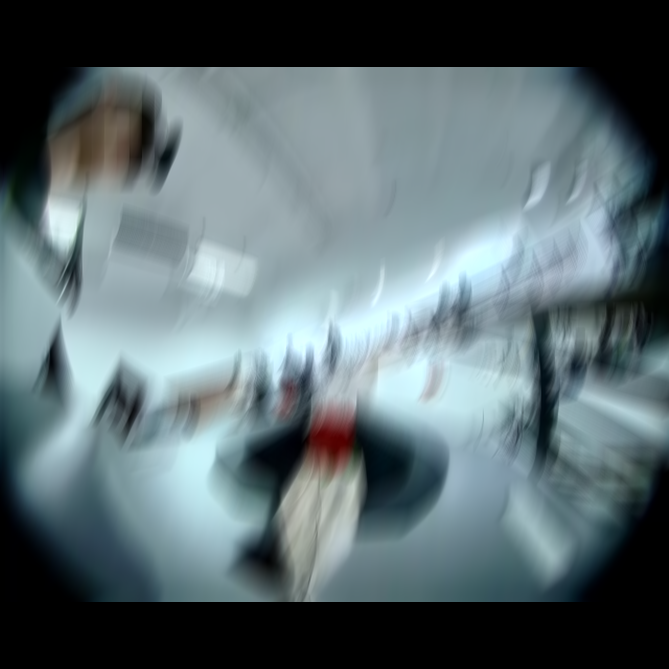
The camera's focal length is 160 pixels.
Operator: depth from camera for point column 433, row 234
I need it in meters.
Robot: 2.78 m
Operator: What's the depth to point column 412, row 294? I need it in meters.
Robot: 5.83 m
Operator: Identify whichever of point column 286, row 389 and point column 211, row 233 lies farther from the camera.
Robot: point column 286, row 389
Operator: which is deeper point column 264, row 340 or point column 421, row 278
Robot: point column 421, row 278
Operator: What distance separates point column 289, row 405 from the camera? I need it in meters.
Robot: 3.88 m
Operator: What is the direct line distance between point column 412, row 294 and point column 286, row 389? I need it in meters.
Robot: 5.74 m
